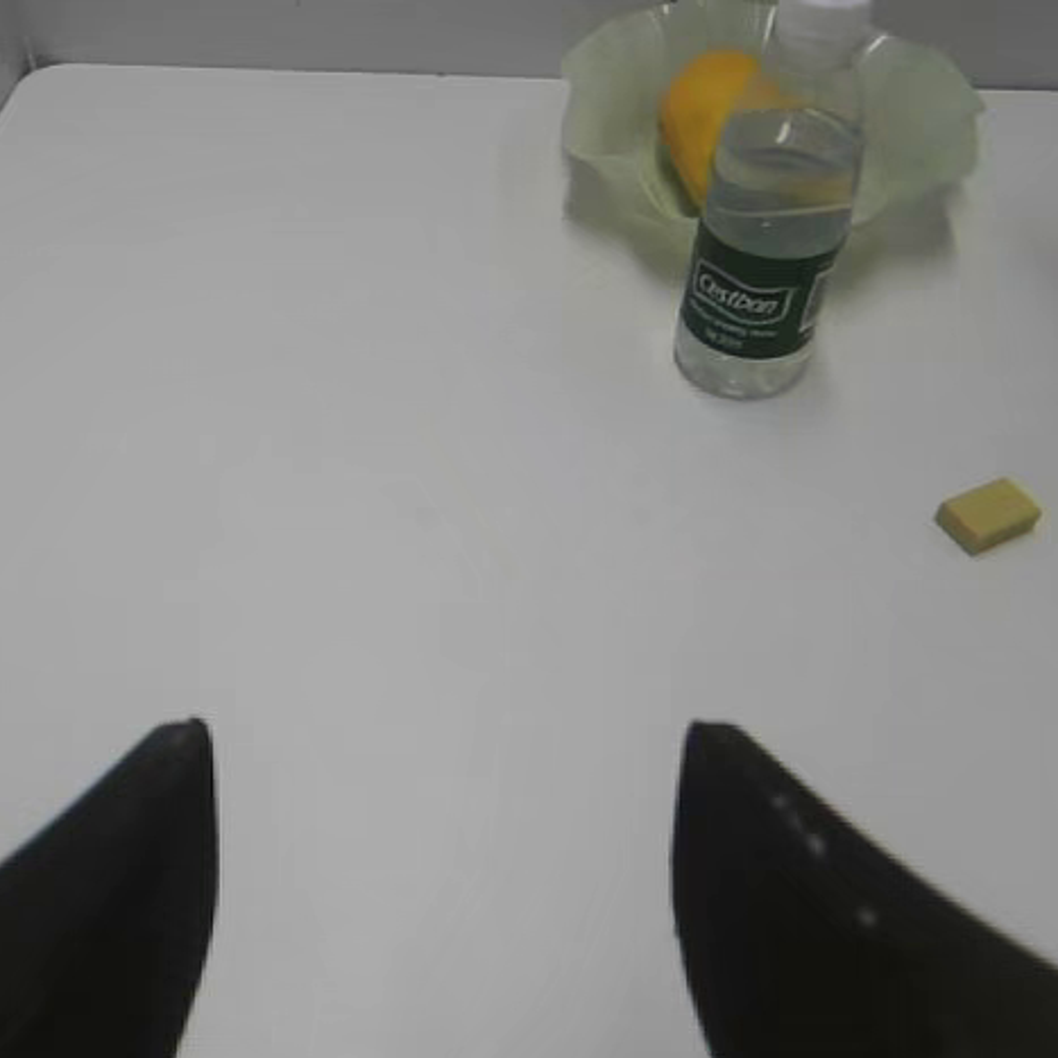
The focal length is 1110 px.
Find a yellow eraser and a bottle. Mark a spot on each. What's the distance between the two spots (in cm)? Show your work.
Yellow eraser: pixel (997, 510), depth: about 43.5 cm
Bottle: pixel (791, 146), depth: about 41.6 cm
Difference across the image: about 16.0 cm
Depth difference = 43.5 - 41.6 = 1.9 cm
Distance = sqrt(difference across the image^2 + depth difference^2) = sqrt(16.0^2 + 1.9^2) = 16.1 cm
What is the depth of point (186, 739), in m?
0.113
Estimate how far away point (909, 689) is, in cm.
39.6
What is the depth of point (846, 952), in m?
0.077
